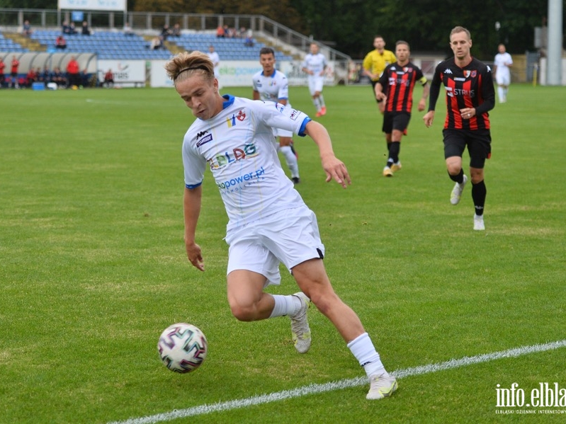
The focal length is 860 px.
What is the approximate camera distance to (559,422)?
445 cm

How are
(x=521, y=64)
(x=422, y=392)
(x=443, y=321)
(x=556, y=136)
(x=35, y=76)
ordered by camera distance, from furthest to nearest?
(x=521, y=64)
(x=35, y=76)
(x=556, y=136)
(x=443, y=321)
(x=422, y=392)

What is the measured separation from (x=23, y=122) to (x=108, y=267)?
60.0 feet

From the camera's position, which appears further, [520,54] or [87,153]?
[520,54]

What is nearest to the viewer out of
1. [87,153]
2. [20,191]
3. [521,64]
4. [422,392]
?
[422,392]

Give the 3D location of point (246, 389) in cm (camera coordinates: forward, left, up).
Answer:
(498, 21, -103)

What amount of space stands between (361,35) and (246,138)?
2955 inches

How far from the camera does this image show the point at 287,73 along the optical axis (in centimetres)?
5544

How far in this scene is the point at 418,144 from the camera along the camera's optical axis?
2007cm

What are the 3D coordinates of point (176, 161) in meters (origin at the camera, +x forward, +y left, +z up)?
(16.45, 2.02, 0.96)

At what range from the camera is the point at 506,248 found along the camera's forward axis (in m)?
8.87

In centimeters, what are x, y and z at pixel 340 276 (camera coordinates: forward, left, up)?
(771, -51, -58)

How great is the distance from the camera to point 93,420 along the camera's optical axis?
451 cm

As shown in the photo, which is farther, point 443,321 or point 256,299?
point 443,321

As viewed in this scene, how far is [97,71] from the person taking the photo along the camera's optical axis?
50.8 m

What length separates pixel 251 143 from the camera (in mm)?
5169

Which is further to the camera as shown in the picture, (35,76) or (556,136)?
(35,76)

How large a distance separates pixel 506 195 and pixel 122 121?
52.1 feet

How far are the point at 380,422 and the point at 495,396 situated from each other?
0.75m

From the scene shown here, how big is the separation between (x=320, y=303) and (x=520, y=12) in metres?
73.0

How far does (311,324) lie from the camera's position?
627 cm

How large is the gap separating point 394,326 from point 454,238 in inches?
135

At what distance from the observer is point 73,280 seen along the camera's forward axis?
7.56 metres
